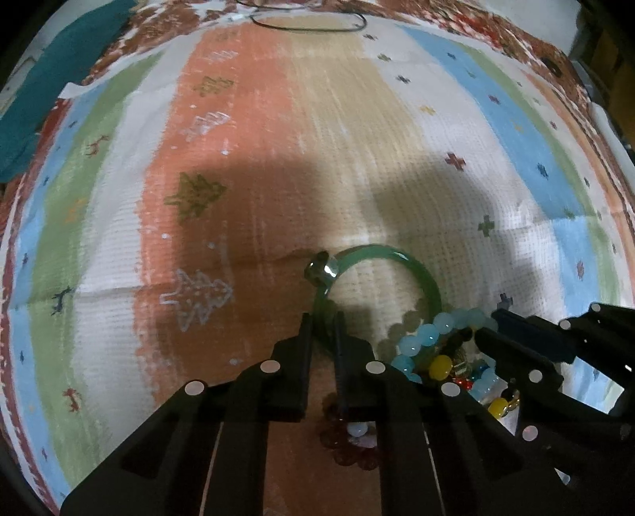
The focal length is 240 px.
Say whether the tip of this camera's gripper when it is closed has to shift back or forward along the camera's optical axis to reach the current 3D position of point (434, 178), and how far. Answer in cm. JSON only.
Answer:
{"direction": "forward", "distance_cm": 2.0}

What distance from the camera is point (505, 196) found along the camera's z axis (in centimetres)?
15.2

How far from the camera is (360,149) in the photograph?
0.154 m

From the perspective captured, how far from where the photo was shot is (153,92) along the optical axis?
0.171m

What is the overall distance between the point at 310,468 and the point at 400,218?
153 mm

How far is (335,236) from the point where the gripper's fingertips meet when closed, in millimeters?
50

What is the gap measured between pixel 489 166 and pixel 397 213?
11.2cm

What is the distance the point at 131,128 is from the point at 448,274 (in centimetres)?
29.5

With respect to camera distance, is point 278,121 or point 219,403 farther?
point 278,121

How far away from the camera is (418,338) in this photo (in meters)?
0.114

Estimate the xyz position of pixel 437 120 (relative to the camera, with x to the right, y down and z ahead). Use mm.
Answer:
(102, -125, 171)

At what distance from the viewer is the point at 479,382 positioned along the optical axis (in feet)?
0.360

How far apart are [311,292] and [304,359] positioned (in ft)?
0.153

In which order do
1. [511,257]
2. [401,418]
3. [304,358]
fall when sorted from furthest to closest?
[511,257]
[304,358]
[401,418]

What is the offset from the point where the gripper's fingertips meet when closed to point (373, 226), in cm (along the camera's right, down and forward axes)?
(3.0, -5.5, 0.8)

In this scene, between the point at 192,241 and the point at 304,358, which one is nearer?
the point at 304,358

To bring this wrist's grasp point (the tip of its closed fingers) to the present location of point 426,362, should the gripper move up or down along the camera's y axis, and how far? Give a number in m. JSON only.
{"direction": "down", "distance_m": 0.020}

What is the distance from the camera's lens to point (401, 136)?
0.527 ft

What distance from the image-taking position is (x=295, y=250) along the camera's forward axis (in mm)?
132

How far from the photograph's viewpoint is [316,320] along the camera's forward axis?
0.120 m

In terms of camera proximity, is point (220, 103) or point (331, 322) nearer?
point (331, 322)

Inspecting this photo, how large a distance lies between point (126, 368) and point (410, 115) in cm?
27.7

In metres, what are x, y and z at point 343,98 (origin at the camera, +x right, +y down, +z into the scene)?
(0.019, -0.137, 0.171)

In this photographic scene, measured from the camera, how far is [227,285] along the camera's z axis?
12.3 cm

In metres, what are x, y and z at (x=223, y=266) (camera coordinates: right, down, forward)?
(-0.054, 0.002, 0.126)

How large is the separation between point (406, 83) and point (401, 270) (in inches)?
7.75

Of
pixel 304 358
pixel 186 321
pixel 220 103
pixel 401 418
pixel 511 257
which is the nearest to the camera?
pixel 401 418
